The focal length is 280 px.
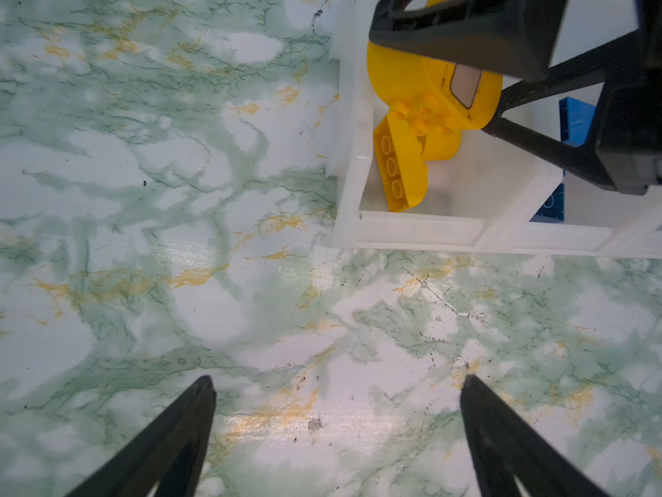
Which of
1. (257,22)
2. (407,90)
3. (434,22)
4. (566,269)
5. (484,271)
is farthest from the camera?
(566,269)

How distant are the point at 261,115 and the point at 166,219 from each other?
0.10m

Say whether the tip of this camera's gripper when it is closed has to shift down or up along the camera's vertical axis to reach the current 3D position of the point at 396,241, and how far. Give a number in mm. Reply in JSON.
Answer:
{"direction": "up", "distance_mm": 50}

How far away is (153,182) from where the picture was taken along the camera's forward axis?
0.609 ft

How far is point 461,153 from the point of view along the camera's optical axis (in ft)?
0.72

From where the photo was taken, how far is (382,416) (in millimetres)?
215

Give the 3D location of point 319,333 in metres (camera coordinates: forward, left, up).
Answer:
(0.207, 0.008, -0.057)

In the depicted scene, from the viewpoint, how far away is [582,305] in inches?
10.35

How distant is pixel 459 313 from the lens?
233 millimetres

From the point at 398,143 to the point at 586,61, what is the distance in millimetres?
99

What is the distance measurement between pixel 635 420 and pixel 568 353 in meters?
0.10

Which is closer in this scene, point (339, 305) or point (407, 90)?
point (407, 90)

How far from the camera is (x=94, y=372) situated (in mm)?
175

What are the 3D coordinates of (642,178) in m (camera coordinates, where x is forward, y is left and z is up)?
(0.104, -0.121, 0.025)

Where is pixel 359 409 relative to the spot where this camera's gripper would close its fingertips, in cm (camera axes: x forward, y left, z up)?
(11.4, -2.1, -6.5)

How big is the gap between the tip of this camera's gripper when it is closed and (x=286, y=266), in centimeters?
11.6

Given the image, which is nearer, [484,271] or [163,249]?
[163,249]

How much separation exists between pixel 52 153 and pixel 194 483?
0.20m

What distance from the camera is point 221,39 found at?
0.20m

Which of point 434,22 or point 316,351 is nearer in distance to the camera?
point 434,22

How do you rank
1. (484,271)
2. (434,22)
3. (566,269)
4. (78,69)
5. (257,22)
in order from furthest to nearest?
(566,269) > (484,271) > (257,22) > (78,69) > (434,22)

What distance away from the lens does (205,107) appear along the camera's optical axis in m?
0.20

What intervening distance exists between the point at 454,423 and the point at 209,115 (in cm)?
28.9

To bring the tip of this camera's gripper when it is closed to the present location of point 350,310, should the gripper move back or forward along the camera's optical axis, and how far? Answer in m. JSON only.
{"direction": "forward", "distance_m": 0.115}

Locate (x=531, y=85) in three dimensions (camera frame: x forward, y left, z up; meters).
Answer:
(0.149, -0.113, 0.085)

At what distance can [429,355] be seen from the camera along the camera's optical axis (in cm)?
22.5

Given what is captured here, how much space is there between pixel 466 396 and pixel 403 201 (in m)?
0.12
